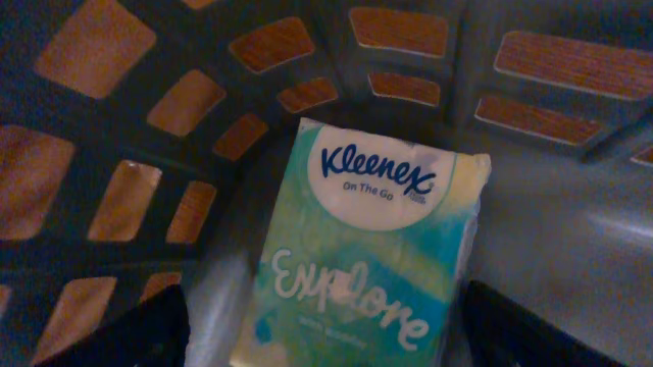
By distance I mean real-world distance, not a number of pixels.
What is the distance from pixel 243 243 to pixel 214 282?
17 mm

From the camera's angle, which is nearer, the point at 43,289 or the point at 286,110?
the point at 43,289

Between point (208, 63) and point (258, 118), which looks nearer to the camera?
point (208, 63)

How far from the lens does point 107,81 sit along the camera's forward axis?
0.218ft

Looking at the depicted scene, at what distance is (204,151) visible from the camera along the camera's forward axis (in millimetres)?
100

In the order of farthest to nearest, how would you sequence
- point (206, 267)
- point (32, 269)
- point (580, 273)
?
point (206, 267)
point (580, 273)
point (32, 269)

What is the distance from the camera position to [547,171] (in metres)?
0.09

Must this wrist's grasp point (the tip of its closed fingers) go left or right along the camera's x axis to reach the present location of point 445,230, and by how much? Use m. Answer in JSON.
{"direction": "right", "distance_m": 0.030}

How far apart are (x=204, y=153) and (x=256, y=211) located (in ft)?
0.10

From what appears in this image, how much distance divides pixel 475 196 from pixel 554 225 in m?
0.03

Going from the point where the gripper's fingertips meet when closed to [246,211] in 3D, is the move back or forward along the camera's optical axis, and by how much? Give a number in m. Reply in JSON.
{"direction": "forward", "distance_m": 0.027}

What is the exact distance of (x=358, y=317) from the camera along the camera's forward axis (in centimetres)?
8.4

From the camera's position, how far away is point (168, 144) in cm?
8.9

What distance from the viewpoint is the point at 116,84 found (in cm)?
6.8

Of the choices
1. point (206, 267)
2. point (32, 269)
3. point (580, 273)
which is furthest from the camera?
point (206, 267)

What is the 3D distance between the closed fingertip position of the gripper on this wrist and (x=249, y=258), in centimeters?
3.9

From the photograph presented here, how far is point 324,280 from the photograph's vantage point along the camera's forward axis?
0.09 m

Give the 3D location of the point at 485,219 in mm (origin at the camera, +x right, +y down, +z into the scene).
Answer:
(47, 11, 98)

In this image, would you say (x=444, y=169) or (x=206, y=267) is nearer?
(x=444, y=169)

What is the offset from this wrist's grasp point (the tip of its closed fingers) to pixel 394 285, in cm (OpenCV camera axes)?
(1.7, -0.8, -1.3)

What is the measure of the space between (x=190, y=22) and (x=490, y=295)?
0.305ft

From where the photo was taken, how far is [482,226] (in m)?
0.10

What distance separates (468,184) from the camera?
81 millimetres

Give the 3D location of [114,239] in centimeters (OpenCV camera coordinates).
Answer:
(-5.5, 1.4, 8.5)

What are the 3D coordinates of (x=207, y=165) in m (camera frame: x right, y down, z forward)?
(-0.038, -0.006, 0.105)

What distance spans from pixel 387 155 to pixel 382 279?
0.03m

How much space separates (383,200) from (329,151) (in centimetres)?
2.0
